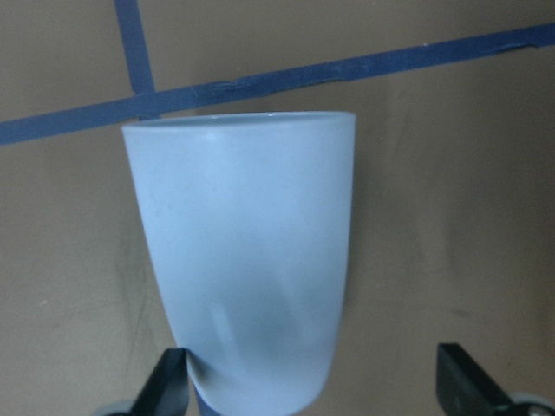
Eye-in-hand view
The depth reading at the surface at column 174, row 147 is 12.2 centimetres.
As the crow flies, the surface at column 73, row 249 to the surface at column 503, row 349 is 21.8 centimetres.
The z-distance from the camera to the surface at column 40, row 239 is 18.7 centimetres.
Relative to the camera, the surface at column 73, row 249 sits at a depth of 18.8 centimetres.
